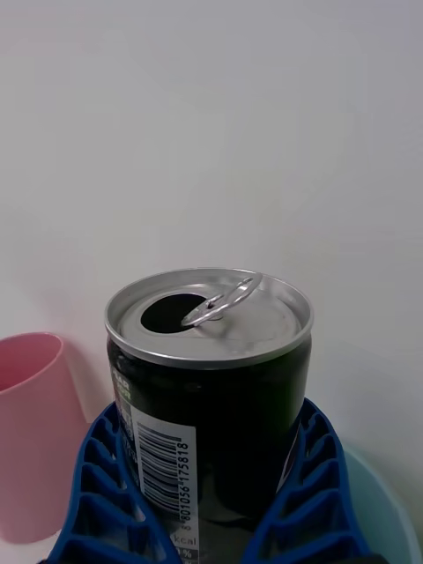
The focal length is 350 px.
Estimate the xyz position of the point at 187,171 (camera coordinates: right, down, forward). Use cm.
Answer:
(-1.5, -8.0, 24.5)

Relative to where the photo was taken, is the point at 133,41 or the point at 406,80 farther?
the point at 133,41

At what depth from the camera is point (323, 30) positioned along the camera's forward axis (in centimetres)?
16.5

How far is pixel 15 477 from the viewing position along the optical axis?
1.332ft

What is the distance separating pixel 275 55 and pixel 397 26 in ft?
0.191

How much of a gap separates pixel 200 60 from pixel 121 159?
0.104 metres

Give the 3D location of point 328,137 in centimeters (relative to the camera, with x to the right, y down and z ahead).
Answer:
(6.3, -7.7, 18.1)

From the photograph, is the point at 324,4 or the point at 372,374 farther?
the point at 372,374

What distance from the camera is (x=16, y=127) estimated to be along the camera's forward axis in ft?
1.173

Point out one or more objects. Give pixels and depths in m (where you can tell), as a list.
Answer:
- can (209, 388)
- pink bin (31, 432): 0.403 m

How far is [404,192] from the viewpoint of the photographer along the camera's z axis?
169mm

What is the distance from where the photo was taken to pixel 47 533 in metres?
0.444

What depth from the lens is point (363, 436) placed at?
23.4cm

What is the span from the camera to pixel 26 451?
405 millimetres

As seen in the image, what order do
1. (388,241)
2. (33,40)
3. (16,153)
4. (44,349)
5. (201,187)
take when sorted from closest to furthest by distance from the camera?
(388,241) → (201,187) → (33,40) → (16,153) → (44,349)

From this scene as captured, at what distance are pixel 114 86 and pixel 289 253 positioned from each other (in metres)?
0.182

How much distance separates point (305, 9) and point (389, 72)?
5.3 centimetres

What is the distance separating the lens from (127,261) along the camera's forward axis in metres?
0.326
